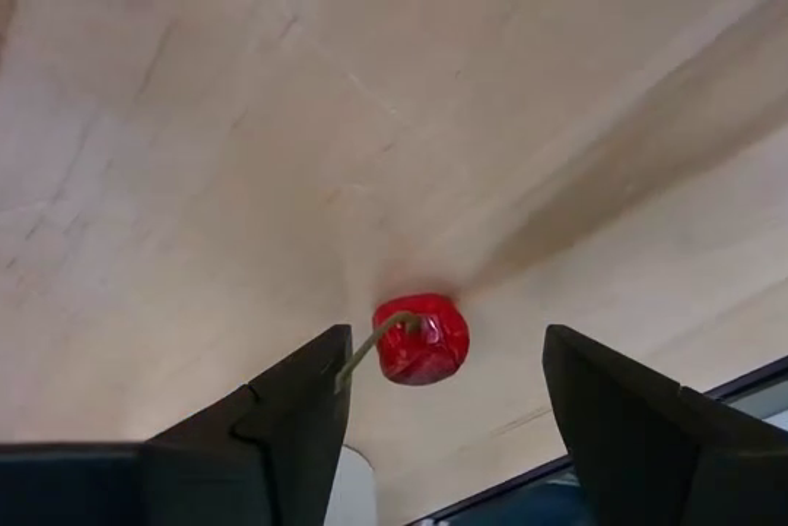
The gripper must shift which way to line up with the green stem at 403,316, left or right? Return JSON.
=> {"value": "left"}
How much higher or lower than the tool line is the green stem at 403,316, as seen by the wrist camera, in millimetres? Return JSON. Use signs: + is up.
=> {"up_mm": 9}
